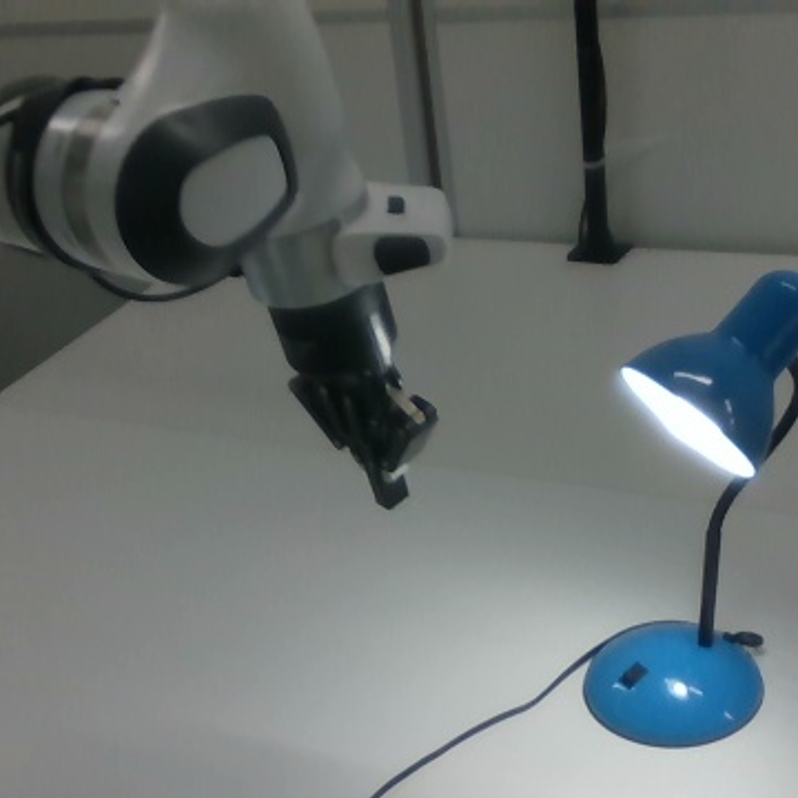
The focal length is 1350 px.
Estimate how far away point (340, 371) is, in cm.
83.2
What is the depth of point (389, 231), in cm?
77.8
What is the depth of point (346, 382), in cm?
86.4
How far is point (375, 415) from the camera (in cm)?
86.5
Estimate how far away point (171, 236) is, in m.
0.687
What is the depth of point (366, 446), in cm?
88.6
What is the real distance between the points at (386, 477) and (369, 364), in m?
0.102
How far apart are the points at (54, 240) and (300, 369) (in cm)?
17.5
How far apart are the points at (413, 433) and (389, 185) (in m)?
0.153
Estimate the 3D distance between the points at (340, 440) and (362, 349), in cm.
10.5
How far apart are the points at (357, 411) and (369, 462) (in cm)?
4.9
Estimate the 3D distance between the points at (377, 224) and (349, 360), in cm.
9.0
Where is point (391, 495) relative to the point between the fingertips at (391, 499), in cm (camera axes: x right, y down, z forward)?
0.0, -0.3, -1.8
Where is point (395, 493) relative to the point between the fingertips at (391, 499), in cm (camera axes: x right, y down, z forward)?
0.3, -0.4, -1.9
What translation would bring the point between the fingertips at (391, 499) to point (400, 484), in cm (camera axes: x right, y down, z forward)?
0.6, -1.0, -1.9
